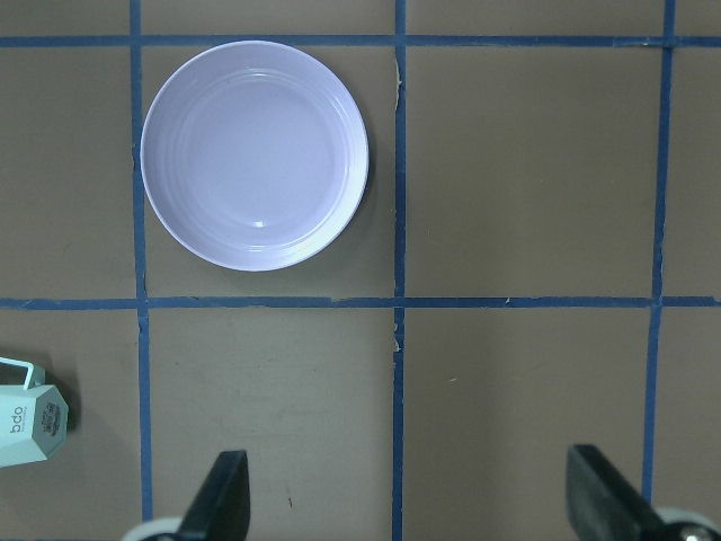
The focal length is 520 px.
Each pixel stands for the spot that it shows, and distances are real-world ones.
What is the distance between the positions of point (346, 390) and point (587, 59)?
1.247ft

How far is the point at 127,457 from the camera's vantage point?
505 mm

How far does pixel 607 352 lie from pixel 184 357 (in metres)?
0.403

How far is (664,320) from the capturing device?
49.4cm

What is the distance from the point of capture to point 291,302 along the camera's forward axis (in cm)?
49.4

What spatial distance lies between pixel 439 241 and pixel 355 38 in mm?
202

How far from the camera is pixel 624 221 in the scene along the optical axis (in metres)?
0.488

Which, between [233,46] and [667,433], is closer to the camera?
[233,46]

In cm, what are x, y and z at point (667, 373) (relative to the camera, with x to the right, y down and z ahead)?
(29.0, 9.6, 49.8)

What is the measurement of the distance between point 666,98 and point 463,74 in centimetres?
18.8

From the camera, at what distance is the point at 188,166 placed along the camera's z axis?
478 mm

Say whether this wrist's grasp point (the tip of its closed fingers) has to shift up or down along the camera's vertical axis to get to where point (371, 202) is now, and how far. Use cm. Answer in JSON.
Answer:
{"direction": "up", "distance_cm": 12.3}

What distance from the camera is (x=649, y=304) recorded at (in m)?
0.493

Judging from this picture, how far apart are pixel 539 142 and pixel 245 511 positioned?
43.3 centimetres

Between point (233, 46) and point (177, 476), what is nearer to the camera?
point (233, 46)

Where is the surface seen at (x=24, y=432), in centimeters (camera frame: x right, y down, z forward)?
(-28.6, 13.5, 43.9)

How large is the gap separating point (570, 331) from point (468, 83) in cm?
25.1

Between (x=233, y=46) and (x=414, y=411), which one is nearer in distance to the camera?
(x=233, y=46)

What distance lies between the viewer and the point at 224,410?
1.646 feet

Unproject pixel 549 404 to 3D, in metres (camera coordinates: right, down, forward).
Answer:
(0.178, 0.126, 0.500)

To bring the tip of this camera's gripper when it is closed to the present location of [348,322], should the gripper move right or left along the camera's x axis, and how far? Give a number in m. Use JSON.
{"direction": "left", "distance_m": 0.027}

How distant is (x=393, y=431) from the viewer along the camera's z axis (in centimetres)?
50.2

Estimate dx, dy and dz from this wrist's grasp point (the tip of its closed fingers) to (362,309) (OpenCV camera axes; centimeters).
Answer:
(-1.4, -2.3, 33.4)

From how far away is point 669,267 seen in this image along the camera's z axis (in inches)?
19.32

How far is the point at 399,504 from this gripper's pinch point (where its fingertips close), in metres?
0.386
